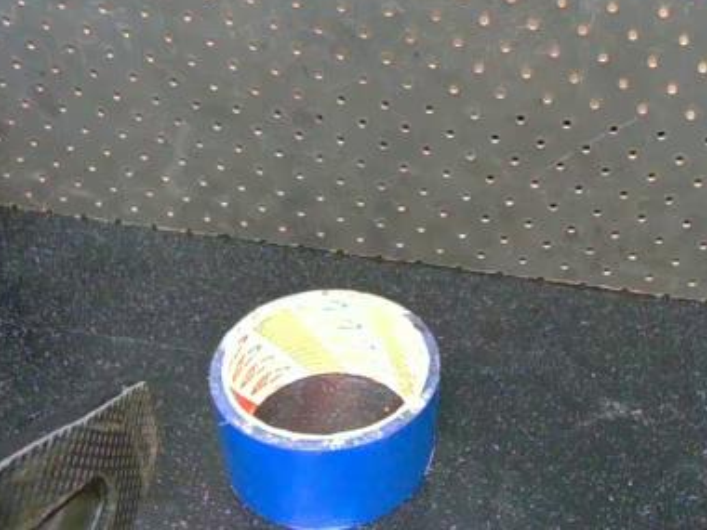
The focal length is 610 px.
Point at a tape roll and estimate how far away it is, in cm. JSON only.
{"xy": [326, 480], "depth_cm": 21.6}
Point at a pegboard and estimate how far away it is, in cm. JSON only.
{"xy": [657, 82], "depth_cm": 32.3}
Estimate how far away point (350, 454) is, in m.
0.213
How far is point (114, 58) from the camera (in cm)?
37.8
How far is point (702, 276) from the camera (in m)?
0.367
